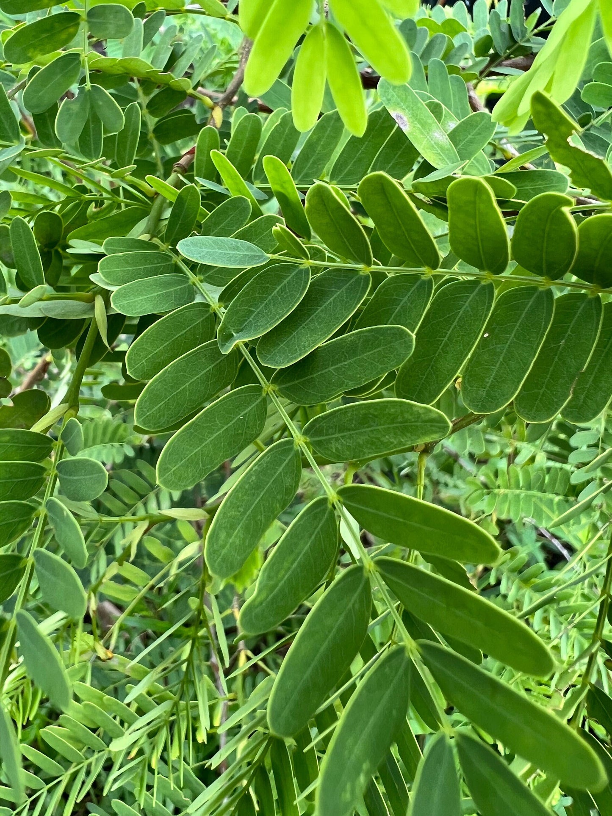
What's the distance to the green leaflet at <513, 719> from the camera position? No need to be exact. around 3 in
